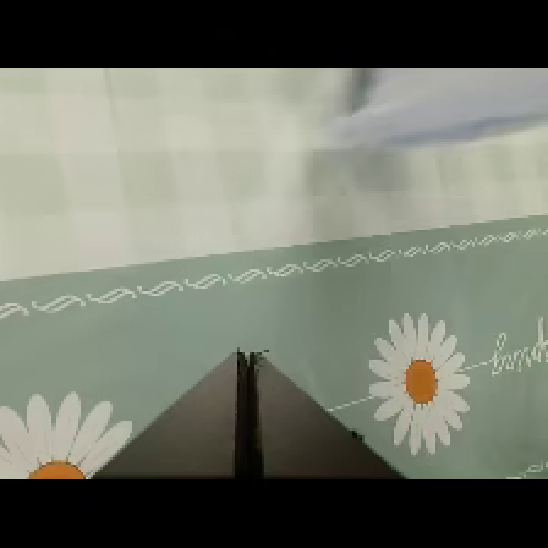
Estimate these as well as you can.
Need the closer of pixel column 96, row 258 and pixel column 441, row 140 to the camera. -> Pixel column 96, row 258.
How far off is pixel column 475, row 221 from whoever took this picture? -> 58.3 centimetres.
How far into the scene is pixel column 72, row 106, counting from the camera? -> 38.9 centimetres.
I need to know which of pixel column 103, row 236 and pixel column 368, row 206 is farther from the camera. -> Pixel column 368, row 206.
